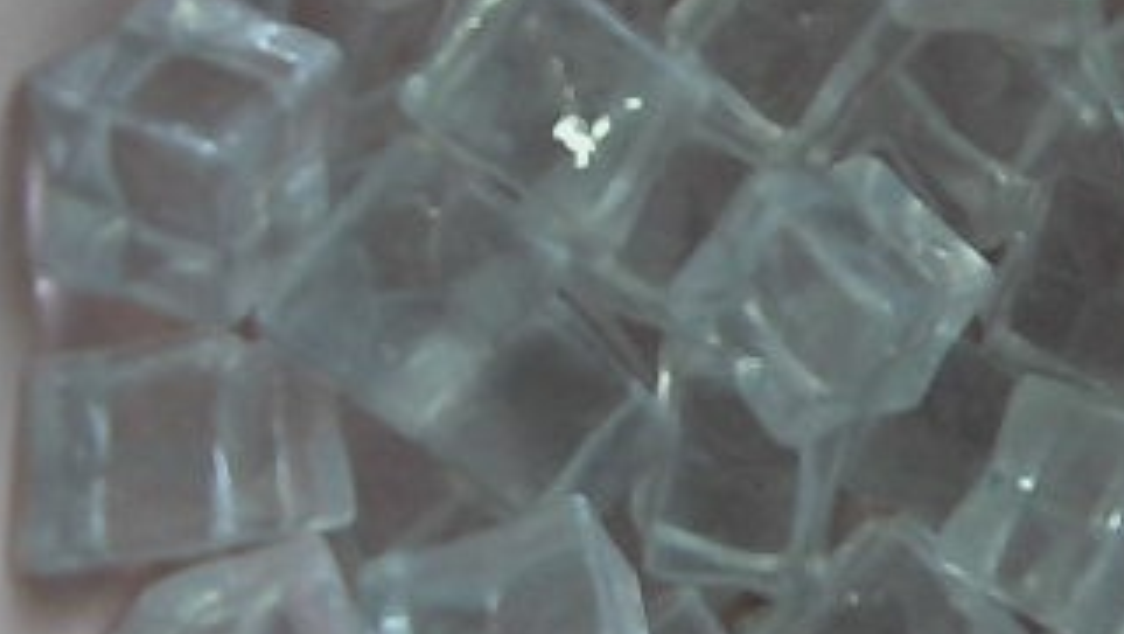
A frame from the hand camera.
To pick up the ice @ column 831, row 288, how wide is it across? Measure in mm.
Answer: Around 29 mm.
